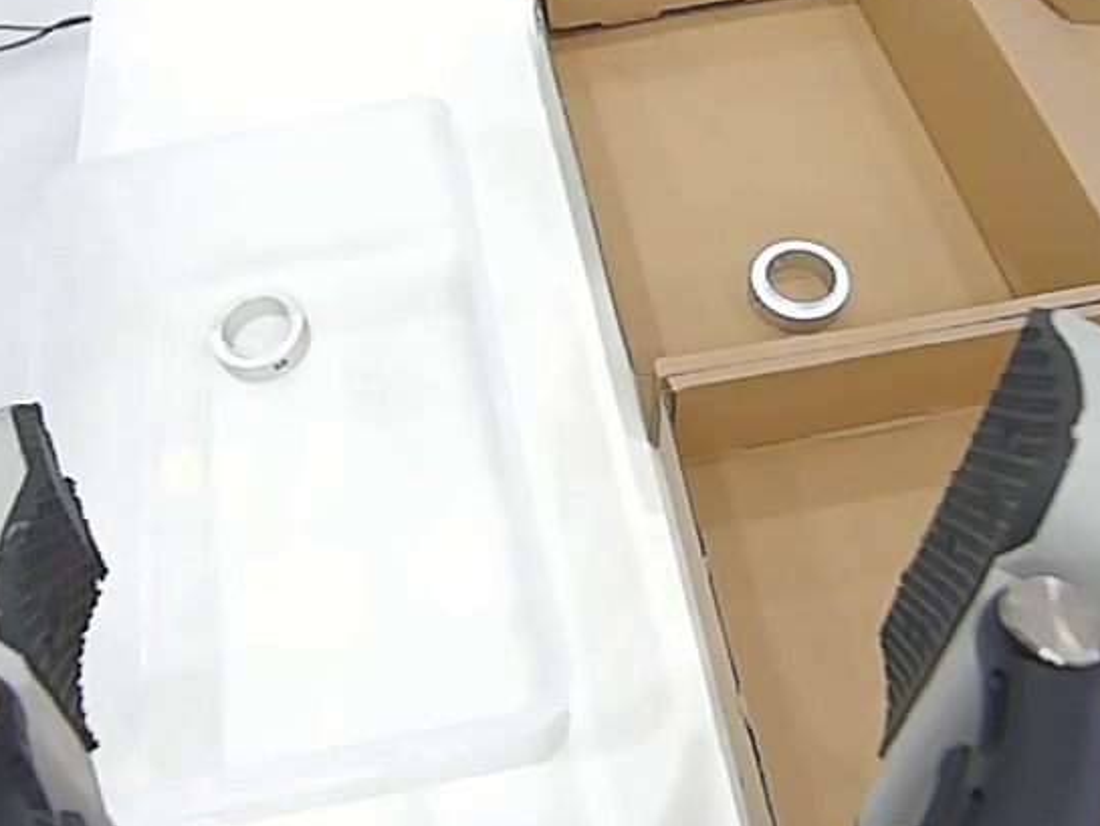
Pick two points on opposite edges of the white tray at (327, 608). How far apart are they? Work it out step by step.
Actual span ≈ 32.4 cm
Opposite edges: (222, 138), (348, 798)
Span in the image = √((348 − 222)² + (798 − 138)²) = 672 px
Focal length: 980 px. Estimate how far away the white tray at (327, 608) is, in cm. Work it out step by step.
Distance from the camera = focal length × actual span / span in the image = 980 × 32.4 / 672 = 47.2 cm
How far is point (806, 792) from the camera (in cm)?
38.0
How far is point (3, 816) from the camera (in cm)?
7.2
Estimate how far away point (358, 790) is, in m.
0.399
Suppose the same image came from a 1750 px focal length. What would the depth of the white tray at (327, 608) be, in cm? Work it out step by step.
Distance from the camera = focal length × actual span / span in the image = 1750 × 32.4 / 672 = 84.4 cm
